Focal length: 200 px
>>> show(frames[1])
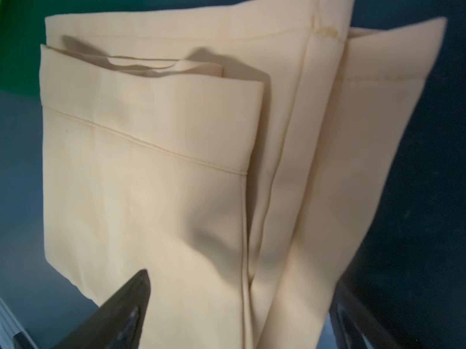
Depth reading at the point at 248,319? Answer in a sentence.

Relative to the camera, the point at 248,319 sits at a depth of 0.103m.

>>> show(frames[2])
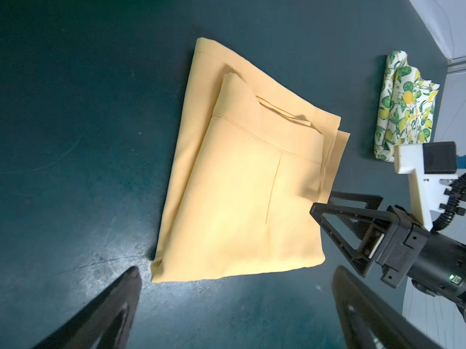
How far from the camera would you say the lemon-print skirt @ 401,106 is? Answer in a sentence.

As far as I can tell, the lemon-print skirt @ 401,106 is 0.337m from the camera.

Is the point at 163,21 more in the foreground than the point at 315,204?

yep

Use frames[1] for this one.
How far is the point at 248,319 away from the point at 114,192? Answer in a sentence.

The point at 114,192 lies at a distance from the point at 248,319 of about 0.107m.

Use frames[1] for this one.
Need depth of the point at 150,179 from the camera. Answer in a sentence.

The point at 150,179 appears at a camera distance of 0.111m.

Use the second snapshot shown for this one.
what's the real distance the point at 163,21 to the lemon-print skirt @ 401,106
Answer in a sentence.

Measured in 3D, the distance from the point at 163,21 to the lemon-print skirt @ 401,106 is 0.397m.

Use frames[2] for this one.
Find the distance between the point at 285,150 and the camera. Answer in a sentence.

The distance between the lens and the point at 285,150 is 0.238m.

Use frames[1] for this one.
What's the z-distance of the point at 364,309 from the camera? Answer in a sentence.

Along the camera's viewing axis, the point at 364,309 is 0.069m out.

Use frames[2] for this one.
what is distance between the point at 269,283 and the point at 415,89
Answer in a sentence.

The point at 415,89 lies at a distance from the point at 269,283 of about 0.421m.

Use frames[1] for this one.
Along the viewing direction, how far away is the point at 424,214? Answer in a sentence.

Relative to the camera, the point at 424,214 sits at a depth of 0.077m.

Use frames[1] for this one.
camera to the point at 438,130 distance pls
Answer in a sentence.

From the lens, the point at 438,130 is about 0.071m away.

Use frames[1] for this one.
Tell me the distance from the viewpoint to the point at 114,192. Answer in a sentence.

The camera sees the point at 114,192 at a depth of 0.128m.

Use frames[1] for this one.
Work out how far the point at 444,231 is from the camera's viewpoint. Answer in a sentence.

Seen from the camera, the point at 444,231 lies at a depth of 0.075m.

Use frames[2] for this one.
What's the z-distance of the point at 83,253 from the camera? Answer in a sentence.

The depth of the point at 83,253 is 0.164m.

